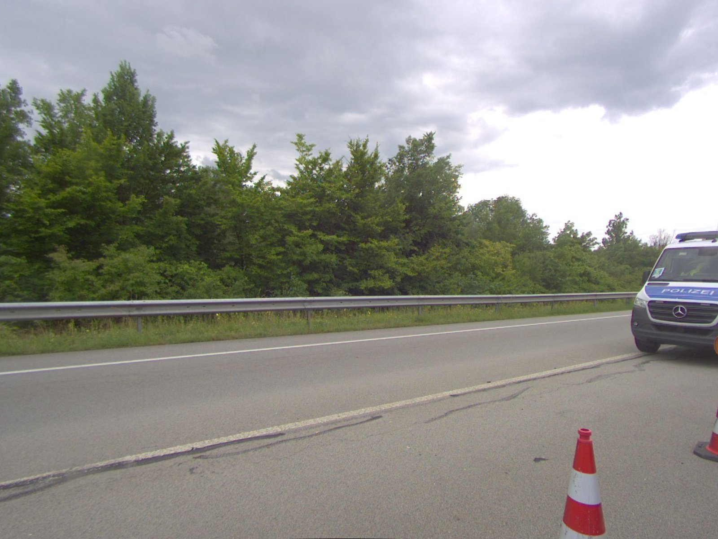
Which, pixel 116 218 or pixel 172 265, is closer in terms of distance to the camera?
pixel 172 265

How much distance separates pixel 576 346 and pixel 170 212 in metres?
14.0

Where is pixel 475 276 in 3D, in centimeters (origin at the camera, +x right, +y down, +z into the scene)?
(559, 34, 2146)

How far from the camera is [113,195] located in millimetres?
15580

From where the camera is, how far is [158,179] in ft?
54.8

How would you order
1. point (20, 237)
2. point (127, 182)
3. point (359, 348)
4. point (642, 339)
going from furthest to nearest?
point (127, 182) > point (20, 237) > point (642, 339) > point (359, 348)

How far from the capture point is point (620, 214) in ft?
155

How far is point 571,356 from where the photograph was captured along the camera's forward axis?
8.12 meters

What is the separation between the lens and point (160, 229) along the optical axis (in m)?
14.8

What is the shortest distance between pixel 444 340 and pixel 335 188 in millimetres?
10286

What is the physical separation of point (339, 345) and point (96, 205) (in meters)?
9.49

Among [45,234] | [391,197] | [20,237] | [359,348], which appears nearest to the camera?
[359,348]

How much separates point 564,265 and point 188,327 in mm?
22908

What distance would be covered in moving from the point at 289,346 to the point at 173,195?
38.0 feet

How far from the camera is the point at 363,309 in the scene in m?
14.9

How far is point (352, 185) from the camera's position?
19.5 meters

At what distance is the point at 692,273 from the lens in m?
9.79

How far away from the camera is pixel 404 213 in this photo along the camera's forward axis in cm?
2398

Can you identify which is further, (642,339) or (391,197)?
(391,197)

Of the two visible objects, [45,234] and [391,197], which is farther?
[391,197]

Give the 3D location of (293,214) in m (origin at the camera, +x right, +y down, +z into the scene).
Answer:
(-2.94, -2.37, 19.67)

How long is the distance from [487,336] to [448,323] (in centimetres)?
210

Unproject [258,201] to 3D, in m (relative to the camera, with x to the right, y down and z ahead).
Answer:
(-3.69, -2.41, 16.09)
